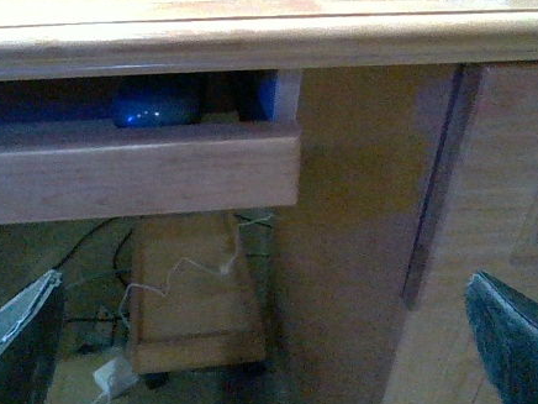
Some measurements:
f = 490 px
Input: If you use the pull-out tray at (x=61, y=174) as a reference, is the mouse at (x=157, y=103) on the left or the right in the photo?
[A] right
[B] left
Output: [A]
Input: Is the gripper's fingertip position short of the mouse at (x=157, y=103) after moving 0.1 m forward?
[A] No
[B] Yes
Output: [B]
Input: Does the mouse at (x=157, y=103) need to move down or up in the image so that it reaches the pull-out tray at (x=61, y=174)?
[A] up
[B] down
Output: [B]
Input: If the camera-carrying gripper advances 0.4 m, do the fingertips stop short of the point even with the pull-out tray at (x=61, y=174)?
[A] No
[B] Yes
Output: [A]
